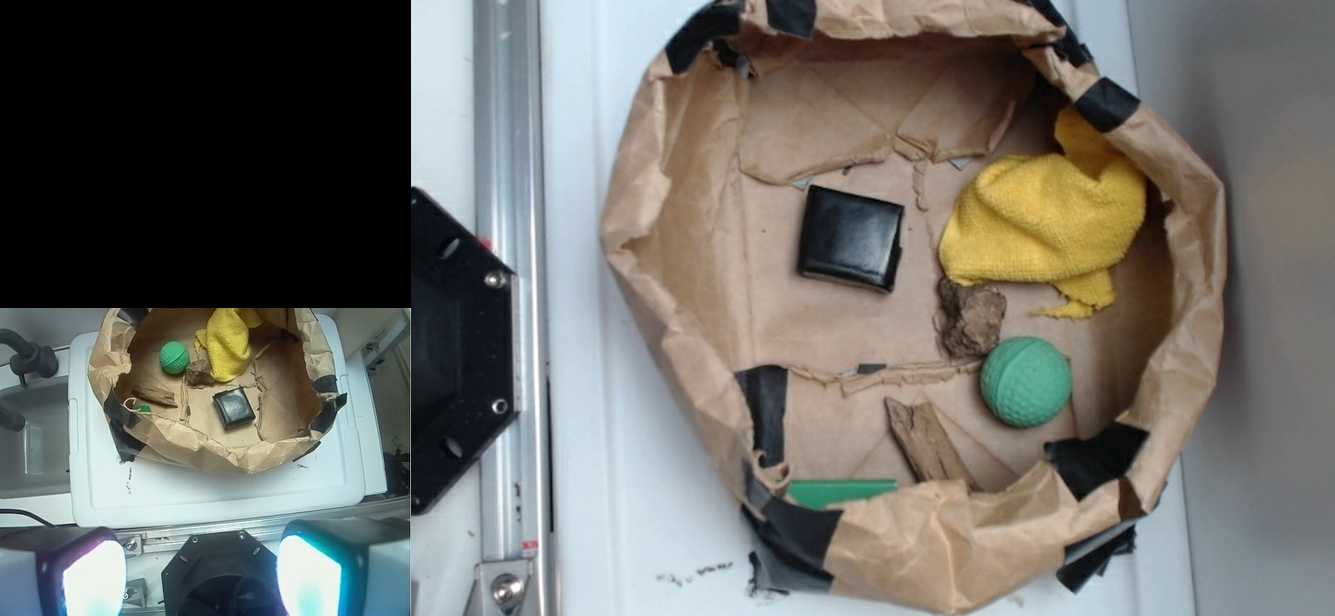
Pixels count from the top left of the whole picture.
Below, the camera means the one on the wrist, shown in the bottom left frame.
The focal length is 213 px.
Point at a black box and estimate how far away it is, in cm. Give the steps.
Position in the image: (234, 407)
Edge pixels: (227, 391), (240, 424)
Size in the image = sqrt((240 - 227)^2 + (424 - 391)^2) = 35 px
Real size: about 4.6 cm
Depth = focal length * real size / size in the image = 213 * 4.6 / 35 = 28.0 cm
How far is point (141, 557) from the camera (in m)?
0.273
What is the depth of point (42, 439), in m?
0.304
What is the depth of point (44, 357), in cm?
28.4
